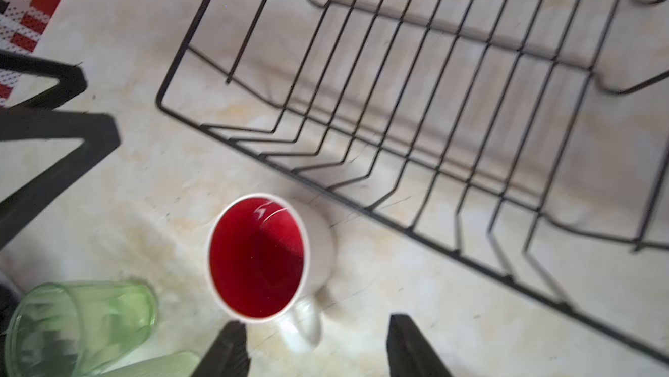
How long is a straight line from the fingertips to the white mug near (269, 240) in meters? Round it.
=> 0.23
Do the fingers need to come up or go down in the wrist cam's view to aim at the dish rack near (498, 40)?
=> up
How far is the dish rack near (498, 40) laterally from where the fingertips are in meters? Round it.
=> right 0.16
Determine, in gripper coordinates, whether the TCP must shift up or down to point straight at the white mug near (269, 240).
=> down
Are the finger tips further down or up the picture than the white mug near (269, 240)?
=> down
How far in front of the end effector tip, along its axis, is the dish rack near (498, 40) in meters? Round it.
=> 0.24
